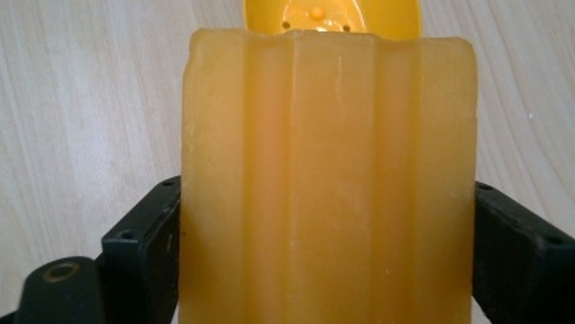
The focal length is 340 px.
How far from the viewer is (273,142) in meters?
0.07

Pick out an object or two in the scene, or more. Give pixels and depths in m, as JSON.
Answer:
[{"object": "dish", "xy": [331, 3], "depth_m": 0.176}, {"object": "soap bar", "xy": [328, 192], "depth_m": 0.072}]

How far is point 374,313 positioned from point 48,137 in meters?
0.19

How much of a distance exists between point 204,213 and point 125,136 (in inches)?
5.21

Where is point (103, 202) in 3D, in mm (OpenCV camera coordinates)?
(-96, 21, 176)

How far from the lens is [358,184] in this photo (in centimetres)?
7.3

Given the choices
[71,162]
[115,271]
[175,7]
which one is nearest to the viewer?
[115,271]

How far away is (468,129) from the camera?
0.250 ft

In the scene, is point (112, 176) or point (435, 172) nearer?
point (435, 172)

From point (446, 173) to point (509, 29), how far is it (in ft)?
0.66

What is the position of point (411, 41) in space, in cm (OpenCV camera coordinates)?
(2.8, -2.7, 7.6)

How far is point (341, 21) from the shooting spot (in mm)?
175

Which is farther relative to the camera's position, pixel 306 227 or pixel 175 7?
pixel 175 7

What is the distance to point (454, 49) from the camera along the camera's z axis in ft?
0.25

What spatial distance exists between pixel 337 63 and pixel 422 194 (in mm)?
34

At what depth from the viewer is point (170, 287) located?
7.4 centimetres

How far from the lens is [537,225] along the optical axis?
6.8 cm

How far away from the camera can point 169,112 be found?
0.621 ft
